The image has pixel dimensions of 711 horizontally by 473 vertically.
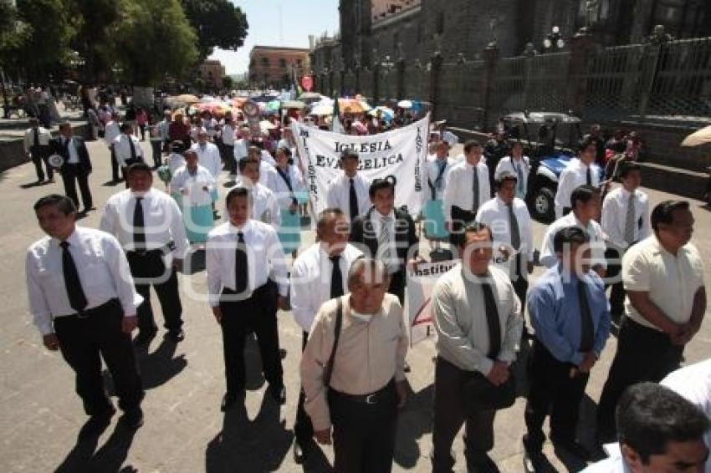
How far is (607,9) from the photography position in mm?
26391

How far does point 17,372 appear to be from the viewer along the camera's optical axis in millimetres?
4875

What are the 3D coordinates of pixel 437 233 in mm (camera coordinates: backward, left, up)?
(-8477, -1488, 53)

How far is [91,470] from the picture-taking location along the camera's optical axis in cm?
357

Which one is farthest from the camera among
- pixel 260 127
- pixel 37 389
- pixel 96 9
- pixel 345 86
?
pixel 345 86

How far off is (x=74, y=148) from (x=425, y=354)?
946 cm

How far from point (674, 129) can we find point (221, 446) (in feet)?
50.6

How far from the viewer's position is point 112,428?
402cm

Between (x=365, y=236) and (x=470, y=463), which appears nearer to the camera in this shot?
(x=470, y=463)

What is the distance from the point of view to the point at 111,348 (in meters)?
3.83

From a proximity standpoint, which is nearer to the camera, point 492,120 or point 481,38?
point 492,120

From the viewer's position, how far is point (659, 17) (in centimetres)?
2380

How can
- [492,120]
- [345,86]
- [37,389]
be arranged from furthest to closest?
1. [345,86]
2. [492,120]
3. [37,389]

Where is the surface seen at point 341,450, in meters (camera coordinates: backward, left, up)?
(-2.86, 0.08, -1.31)

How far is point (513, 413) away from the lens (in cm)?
418

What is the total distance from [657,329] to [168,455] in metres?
3.84

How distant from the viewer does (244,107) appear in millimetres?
16000

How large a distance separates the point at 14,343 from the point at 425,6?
44.8m

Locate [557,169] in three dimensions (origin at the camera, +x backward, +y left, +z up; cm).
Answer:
(-1021, -440, 147)

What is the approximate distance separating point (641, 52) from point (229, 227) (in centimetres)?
1644

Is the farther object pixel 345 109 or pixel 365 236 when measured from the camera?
pixel 345 109

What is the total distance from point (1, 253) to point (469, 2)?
36.5 metres

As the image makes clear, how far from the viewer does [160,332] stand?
5.65 metres
